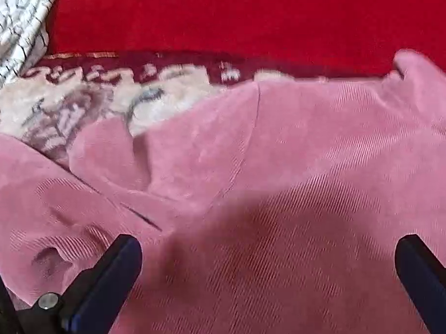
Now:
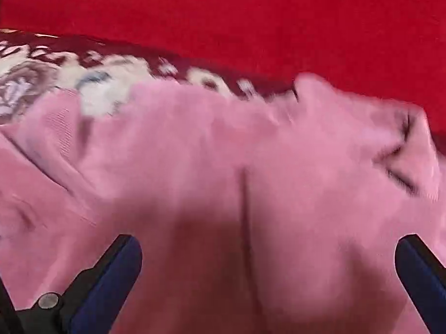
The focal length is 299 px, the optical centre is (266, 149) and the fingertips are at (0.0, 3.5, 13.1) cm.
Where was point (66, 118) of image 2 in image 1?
[111, 146]
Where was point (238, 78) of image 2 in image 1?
[311, 73]
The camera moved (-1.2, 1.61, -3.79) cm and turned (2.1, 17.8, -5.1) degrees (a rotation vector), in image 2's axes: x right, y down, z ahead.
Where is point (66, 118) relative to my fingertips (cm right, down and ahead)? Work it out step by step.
Same point in image 1: (111, 146)
Lens distortion: too large to triangulate
Depth by eye ≈ 17.1 cm
Right of the camera ≈ -13.8 cm
Down from the camera ≈ -2.2 cm
From the fingertips = (right, down, depth) - fingertips = (-13.8, -2.2, 17.1) - (0.0, 3.5, 13.1) = (-13.8, -5.7, 4.0) cm
Would closing now pinch that exact spot? no
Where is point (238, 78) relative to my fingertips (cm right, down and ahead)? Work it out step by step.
Same point in image 1: (311, 73)
Lens distortion: too large to triangulate
Depth by eye ≈ 35.9 cm
Right of the camera ≈ -3.5 cm
Down from the camera ≈ -8.8 cm
From the fingertips = (right, down, depth) - fingertips = (-3.5, -8.8, 35.9) - (0.0, 3.5, 13.1) = (-3.5, -12.3, 22.8) cm
Would closing now pinch that exact spot? no
